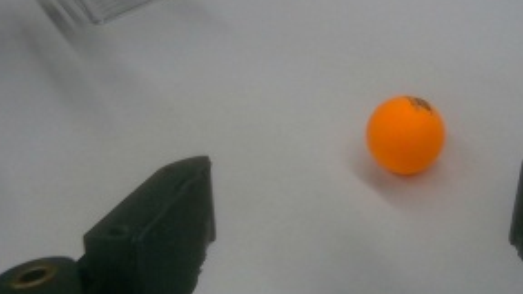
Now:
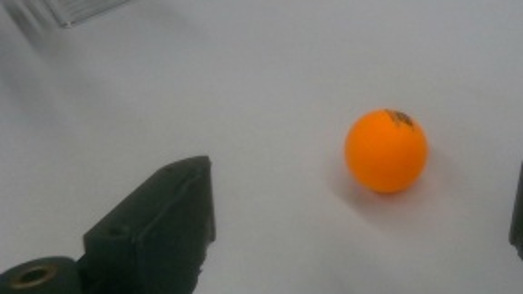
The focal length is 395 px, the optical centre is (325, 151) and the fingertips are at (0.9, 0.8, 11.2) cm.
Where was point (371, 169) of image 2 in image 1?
[391, 152]
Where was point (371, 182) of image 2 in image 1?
[390, 164]
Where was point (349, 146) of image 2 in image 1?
[371, 130]
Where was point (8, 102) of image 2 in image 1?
[47, 93]
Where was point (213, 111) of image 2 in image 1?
[239, 102]
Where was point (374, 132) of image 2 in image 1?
[394, 117]
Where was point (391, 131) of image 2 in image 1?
[411, 116]
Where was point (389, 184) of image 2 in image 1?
[408, 166]
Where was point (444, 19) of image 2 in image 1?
[459, 12]
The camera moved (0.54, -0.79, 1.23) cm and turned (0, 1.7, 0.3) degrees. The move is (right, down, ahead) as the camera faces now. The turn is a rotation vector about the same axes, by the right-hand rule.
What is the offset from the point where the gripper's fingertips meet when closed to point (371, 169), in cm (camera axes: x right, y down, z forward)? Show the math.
Same point in image 1: (391, 152)
Lens distortion: small
Corrected for the turn = (391, 152) rotated by (0, -1.7, -0.3) degrees = (379, 152)
Disparity in y = 152 - 169 = -17 px
Pixels from centre = 152 - 151 = 1 px
Depth = (focal length · move down - pixels from centre · move ahead) / disparity = (395 · (-0.79) - 1 · 1.23) / (-17) = (-312.05 - 1.23) / (-17) = -313.28 / (-17) = 18.4 cm
Right of the camera = (x - centre x) · depth / focal length = (371 - 325) · 18.4 / 395 = 2.1 cm
Down from the camera = (y - centre y) · depth / focal length = (169 - 151) · 18.4 / 395 = 0.8 cm
Offset = (right, down, depth) - fingertips = (2.1, 0.8, 18.4) - (0.9, 0.8, 11.2) = (1.2, 0.0, 7.2) cm
If I closed now, would that point be between the fingertips? no
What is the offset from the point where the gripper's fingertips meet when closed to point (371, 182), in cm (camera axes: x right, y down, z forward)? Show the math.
Same point in image 1: (390, 164)
Lens distortion: small
Corrected for the turn = (390, 164) rotated by (0, -1.7, -0.3) degrees = (378, 164)
Disparity in y = 164 - 182 = -18 px
Pixels from centre = 164 - 151 = 13 px
Depth = (focal length · move down - pixels from centre · move ahead) / disparity = (395 · (-0.79) - 13 · 1.23) / (-18) = (-312.05 - 15.99) / (-18) = -328.04 / (-18) = 18.2 cm
Right of the camera = (x - centre x) · depth / focal length = (371 - 325) · 18.2 / 395 = 2.1 cm
Down from the camera = (y - centre y) · depth / focal length = (182 - 151) · 18.2 / 395 = 1.4 cm
Offset = (right, down, depth) - fingertips = (2.1, 1.4, 18.2) - (0.9, 0.8, 11.2) = (1.2, 0.6, 7.0) cm
If I closed now, would that point be between the fingertips? no
